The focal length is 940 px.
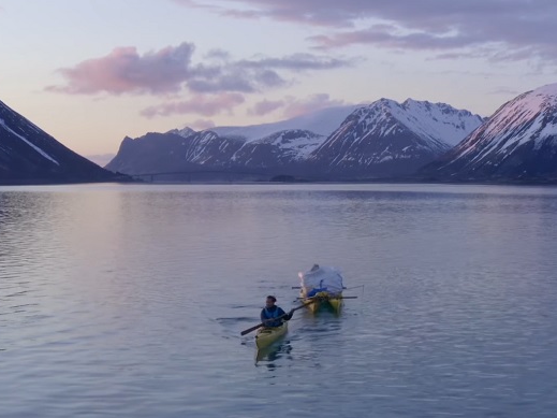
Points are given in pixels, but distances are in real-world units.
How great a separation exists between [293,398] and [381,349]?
9.66 m

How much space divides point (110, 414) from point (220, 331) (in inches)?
671

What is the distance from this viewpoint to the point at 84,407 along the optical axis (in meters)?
35.7

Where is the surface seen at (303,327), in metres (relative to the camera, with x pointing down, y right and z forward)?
(6.79, 1.42, 54.00)

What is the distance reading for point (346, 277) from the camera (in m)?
76.6

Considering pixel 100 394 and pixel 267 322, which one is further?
pixel 267 322

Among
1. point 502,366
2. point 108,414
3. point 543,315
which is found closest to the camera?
point 108,414

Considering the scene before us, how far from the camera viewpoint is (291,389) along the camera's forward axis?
38.8m

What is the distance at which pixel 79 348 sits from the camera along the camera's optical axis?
152 feet

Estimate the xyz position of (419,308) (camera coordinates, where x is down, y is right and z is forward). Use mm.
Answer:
(6240, 8788, 58575)

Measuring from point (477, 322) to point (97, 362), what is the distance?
2186 cm

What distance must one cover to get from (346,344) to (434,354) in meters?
5.21

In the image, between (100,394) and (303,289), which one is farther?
(303,289)

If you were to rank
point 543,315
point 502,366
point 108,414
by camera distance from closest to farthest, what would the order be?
1. point 108,414
2. point 502,366
3. point 543,315

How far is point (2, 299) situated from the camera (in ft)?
207

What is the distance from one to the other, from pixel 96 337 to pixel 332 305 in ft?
52.1

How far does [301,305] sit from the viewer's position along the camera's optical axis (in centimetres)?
5787

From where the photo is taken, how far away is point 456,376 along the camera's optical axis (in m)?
40.0

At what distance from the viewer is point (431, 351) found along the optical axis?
45.0 metres

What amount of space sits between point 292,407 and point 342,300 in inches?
1093

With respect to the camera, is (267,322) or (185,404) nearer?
(185,404)

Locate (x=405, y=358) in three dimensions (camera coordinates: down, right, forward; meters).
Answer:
(6.95, 5.90, 43.69)

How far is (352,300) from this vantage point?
209 ft
